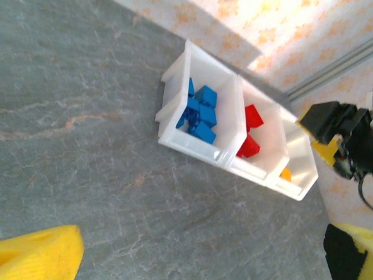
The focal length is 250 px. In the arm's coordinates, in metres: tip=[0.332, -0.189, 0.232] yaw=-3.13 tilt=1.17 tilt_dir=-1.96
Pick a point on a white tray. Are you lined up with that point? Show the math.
White tray: at (189, 147)
Where the gripper would land if it went straight down: (50, 275)
Error right in the image ≈ 0.133 m
Error up in the image ≈ 0.176 m
Image right, in the arm's axes = (cos(yaw), sin(yaw)) = (cos(-3.13), sin(-3.13)) = (-1.000, -0.012)
Image up, in the arm's axes = (-sin(yaw), cos(yaw)) = (0.012, -1.000)
Move = error right × image right + error up × image up = 0.133 × (-1.000, -0.012) + 0.176 × (0.012, -1.000) = (-0.131, -0.178) m
New position = tip + move = (0.332, -0.189) + (-0.131, -0.178) = (0.201, -0.367) m
Length of the move = √((-0.131)² + (-0.178)²) = 0.221 m
Lined up (within 0.02 m)? 0.221 ≥ 0.02, so no
